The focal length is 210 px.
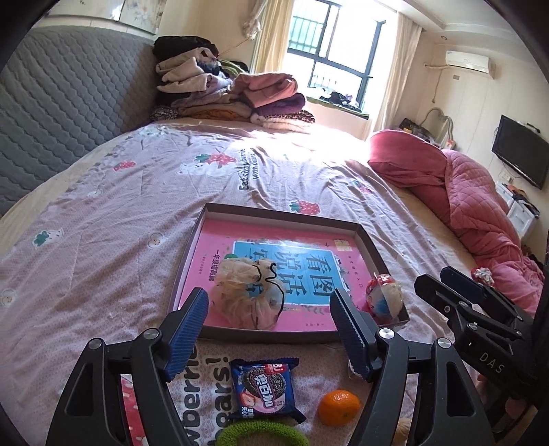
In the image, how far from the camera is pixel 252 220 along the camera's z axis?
1.234 feet

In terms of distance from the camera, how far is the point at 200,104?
3.296 ft

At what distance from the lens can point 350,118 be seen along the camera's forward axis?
2460 mm

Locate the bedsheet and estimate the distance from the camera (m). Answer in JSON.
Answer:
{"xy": [102, 247], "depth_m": 0.251}

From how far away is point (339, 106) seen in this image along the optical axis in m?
2.39

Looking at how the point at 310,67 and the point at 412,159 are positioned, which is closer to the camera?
the point at 412,159

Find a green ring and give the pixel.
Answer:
[261,433]

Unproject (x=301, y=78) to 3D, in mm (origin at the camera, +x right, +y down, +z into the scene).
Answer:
(458, -2404, 2580)

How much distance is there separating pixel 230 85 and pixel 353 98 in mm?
2620

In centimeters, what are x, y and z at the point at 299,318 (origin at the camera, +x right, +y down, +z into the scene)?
(3.5, 10.2, 24.6)

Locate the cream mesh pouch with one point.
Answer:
[249, 297]

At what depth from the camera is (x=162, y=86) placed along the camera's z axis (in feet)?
2.82

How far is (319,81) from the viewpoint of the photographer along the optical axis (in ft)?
8.68

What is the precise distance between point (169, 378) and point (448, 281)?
0.769 ft

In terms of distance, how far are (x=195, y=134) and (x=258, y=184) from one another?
1.370ft

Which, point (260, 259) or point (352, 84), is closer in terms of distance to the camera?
point (260, 259)

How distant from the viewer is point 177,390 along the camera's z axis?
14.8 centimetres

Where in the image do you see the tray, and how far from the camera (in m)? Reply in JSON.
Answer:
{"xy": [369, 246], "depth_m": 0.359}

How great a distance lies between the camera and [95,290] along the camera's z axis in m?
0.20

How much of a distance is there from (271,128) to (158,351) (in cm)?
118.5

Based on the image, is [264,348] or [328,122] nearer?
[264,348]
